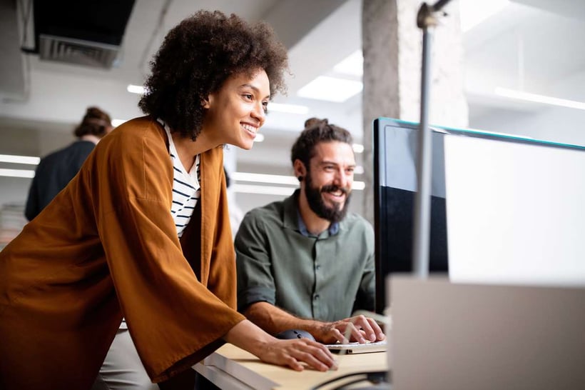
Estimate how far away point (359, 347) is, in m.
1.099
